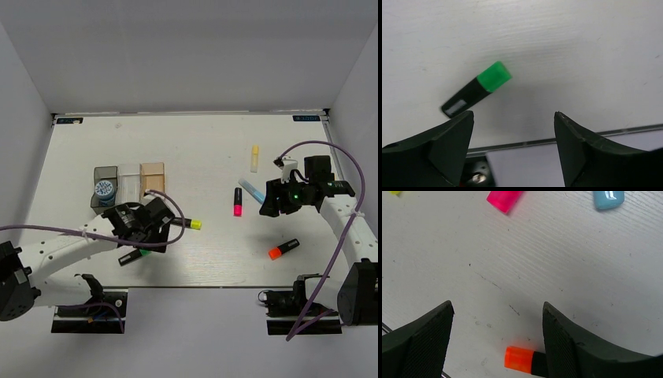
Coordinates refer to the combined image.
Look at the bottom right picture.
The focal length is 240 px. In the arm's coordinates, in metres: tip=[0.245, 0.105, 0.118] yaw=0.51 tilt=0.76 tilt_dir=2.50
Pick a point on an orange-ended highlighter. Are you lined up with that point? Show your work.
Orange-ended highlighter: at (521, 359)
Spot straight below the gripper: (537, 276)
Error right in the image ≈ -0.011 m
Error up in the image ≈ -0.092 m
Image right, in the arm's axes = (cos(yaw), sin(yaw)) = (cos(0.51), sin(0.51)) = (0.873, 0.488)
Image up, in the arm's axes = (-sin(yaw), cos(yaw)) = (-0.488, 0.873)
Move = error right × image right + error up × image up = -0.011 × (0.873, 0.488) + (-0.092) × (-0.488, 0.873) = (0.035, -0.086) m
New position = tip + move = (0.245, 0.105) + (0.035, -0.086) = (0.280, 0.019) m
Length of the move = √(0.035² + (-0.086)²) = 0.093 m
Lined up (within 0.02 m)? 0.093 ≥ 0.02, so no
